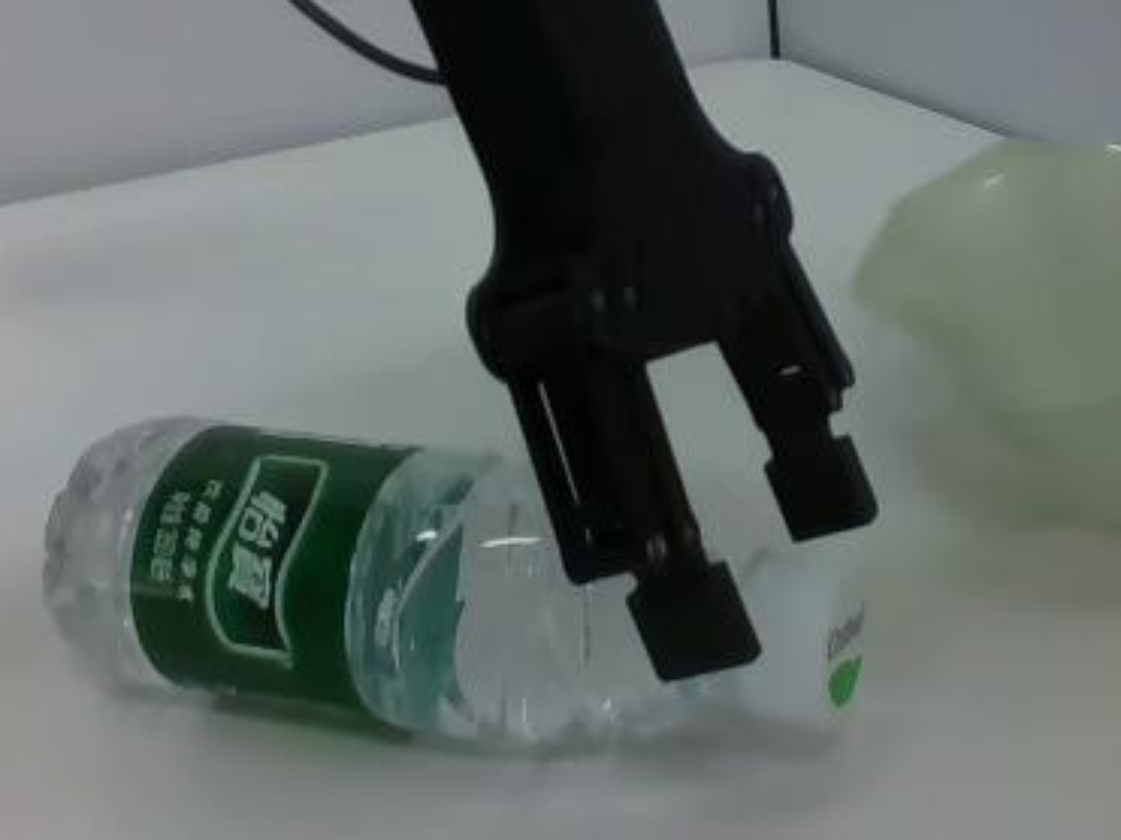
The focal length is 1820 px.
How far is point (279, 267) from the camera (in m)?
0.70
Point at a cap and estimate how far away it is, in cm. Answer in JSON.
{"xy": [799, 593], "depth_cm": 35.2}
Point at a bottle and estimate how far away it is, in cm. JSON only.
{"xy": [385, 584], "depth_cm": 36.7}
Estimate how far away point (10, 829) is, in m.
0.38
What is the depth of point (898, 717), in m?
0.39
